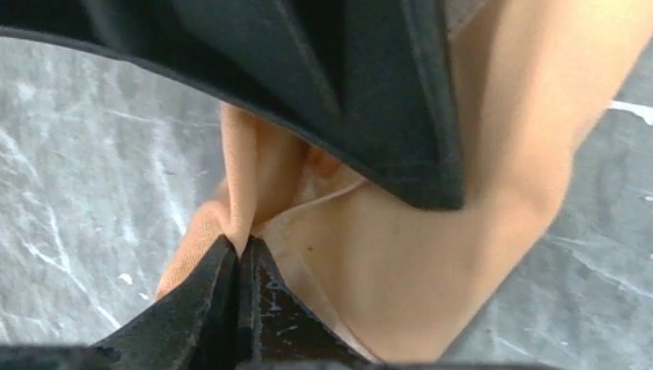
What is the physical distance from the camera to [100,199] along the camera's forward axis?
0.220 meters

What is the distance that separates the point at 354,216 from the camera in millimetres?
154

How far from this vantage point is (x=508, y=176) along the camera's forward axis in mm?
144

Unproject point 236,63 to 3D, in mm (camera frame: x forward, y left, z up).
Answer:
(121, 19, 26)

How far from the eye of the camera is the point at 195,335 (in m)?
0.082

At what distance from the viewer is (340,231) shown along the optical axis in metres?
0.156

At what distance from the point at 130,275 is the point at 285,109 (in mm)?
127

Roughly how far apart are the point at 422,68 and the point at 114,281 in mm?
169

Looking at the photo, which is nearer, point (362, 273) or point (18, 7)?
point (18, 7)

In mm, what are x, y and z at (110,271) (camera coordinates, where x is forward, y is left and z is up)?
(227, 87, -35)

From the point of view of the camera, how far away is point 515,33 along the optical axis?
134 millimetres

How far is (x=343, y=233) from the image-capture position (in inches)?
6.13

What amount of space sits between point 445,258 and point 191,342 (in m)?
0.089

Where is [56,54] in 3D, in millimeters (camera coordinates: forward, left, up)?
(214, 104, 50)

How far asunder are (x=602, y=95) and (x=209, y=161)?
11.6cm

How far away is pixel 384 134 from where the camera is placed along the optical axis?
0.420 ft

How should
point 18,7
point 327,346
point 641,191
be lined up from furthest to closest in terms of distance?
point 641,191 → point 18,7 → point 327,346

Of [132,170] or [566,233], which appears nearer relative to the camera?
[566,233]

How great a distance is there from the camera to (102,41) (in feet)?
0.371

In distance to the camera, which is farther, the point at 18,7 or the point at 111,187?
the point at 111,187

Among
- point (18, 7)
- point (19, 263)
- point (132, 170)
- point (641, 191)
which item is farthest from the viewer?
point (19, 263)

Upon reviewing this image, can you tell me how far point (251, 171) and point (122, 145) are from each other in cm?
8.3

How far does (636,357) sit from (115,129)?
0.572ft
